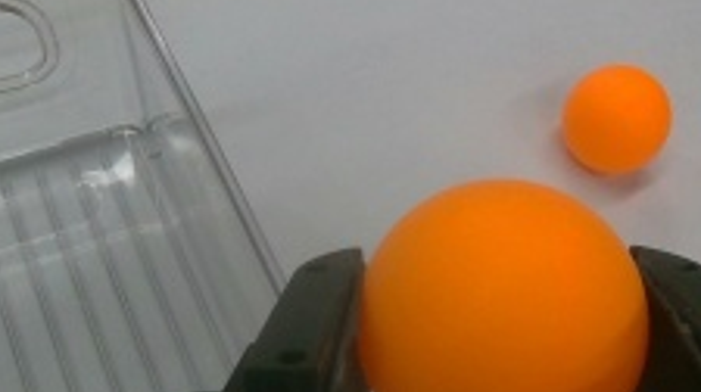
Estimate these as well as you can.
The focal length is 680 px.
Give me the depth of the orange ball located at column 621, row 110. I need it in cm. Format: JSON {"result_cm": 23.9}
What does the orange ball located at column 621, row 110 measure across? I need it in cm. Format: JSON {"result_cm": 3.8}
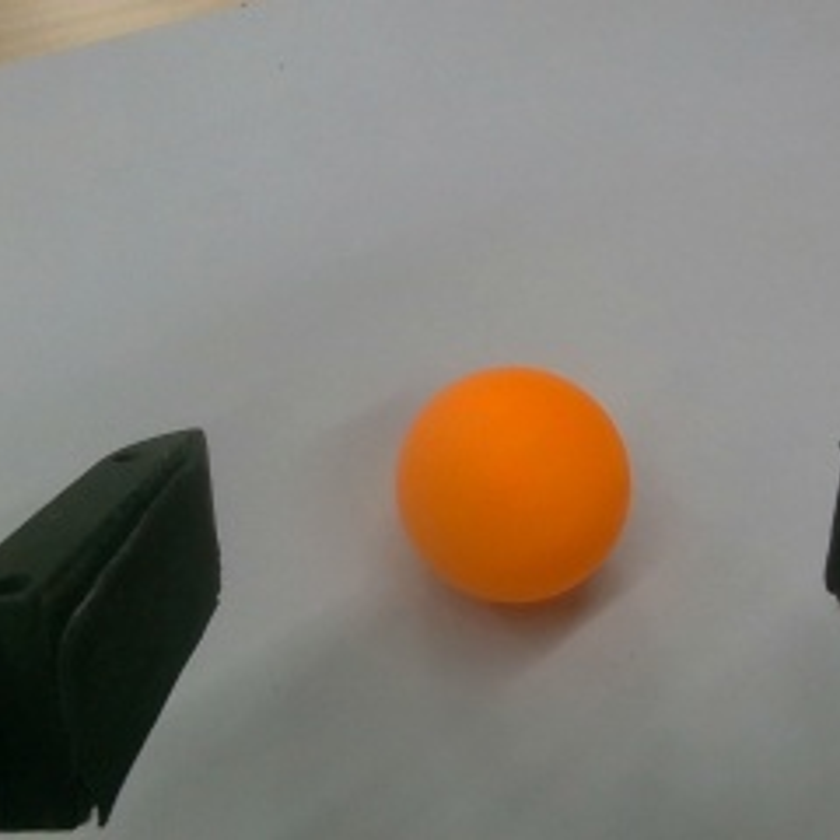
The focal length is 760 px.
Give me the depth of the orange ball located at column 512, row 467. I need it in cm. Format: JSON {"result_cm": 11.7}
